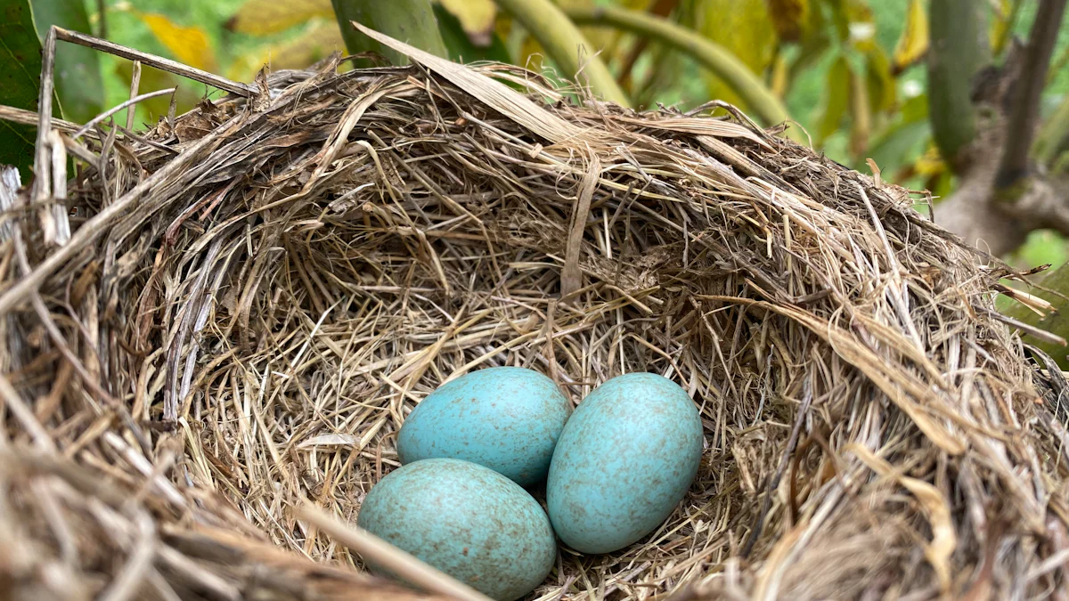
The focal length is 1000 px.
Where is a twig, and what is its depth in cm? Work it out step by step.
Location: (44, 128)
Edges: (46, 238), (48, 30)
Apparent span = √((48 - 46)² + (238 - 30)²) = 208 px
Physical span ≈ 2.9 cm
Distance from the camera = focal length · physical span / apparent span = 1000 · 2.9 / 208 = 13.9 cm
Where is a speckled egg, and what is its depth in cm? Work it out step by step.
Location: (464, 525)
Edges: (372, 487), (551, 562)
Apparent span = √((551 - 372)² + (562 - 487)²) = 194 px
Physical span ≈ 3.0 cm
Distance from the camera = focal length · physical span / apparent span = 1000 · 3.0 / 194 = 15.5 cm
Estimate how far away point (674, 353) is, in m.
0.185
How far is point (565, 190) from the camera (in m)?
0.184
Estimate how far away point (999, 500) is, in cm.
12.4
